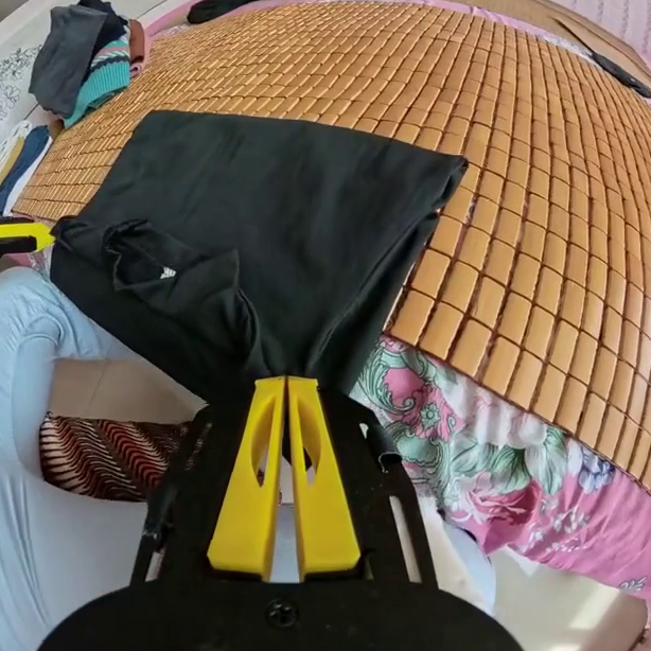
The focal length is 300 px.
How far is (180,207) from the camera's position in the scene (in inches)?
11.48

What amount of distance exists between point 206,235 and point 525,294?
0.284 meters

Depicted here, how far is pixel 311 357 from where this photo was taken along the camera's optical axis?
0.206 m

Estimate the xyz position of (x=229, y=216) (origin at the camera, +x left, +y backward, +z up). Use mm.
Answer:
(90, -273, 108)

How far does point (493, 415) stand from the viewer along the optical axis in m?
0.189

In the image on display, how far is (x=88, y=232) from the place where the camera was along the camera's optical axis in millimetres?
319

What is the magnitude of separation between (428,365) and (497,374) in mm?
51

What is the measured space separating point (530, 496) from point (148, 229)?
42.8cm

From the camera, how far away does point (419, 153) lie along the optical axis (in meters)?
0.239

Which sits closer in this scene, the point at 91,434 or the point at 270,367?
the point at 270,367

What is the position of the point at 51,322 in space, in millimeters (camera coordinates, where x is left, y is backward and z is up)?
(458, -368, 27)

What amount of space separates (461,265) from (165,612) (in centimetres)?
25.1

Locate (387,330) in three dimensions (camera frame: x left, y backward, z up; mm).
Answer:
(-44, -212, -3)

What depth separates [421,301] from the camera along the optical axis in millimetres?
213

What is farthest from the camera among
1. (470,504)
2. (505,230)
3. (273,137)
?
(273,137)

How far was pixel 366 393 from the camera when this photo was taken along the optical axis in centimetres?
21.1

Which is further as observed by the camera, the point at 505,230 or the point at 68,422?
the point at 68,422

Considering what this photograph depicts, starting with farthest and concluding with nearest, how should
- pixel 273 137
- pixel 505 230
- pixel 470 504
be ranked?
pixel 273 137 > pixel 505 230 > pixel 470 504

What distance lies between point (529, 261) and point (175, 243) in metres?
0.323

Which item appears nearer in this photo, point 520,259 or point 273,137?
point 520,259

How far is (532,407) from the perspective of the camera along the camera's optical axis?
182mm

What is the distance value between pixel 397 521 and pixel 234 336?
0.191 metres

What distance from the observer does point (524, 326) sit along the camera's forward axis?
7.92 inches
